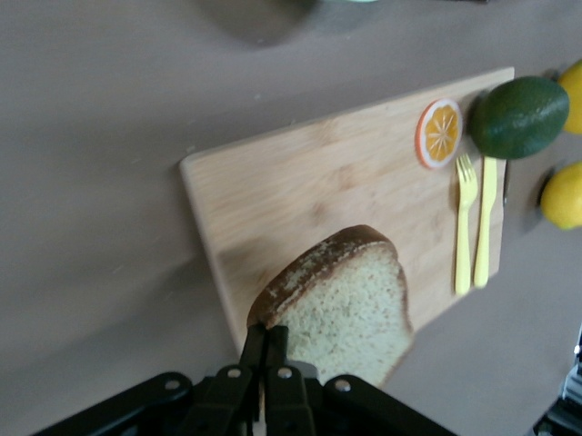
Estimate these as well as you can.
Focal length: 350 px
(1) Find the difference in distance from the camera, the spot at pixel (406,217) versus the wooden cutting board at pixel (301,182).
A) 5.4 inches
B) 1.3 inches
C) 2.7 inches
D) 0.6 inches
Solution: C
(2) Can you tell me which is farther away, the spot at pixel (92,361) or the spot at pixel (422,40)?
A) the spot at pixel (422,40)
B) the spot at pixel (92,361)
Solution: A
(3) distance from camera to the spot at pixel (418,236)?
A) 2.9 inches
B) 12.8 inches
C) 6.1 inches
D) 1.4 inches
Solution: B
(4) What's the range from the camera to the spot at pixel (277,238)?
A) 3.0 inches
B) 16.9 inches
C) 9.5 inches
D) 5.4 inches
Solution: C
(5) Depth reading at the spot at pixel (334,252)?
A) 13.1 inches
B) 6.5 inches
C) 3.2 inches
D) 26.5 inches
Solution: B
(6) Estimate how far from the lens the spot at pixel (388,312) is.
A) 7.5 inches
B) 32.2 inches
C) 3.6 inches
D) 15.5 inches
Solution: A
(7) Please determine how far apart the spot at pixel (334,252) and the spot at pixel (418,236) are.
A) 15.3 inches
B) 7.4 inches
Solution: B
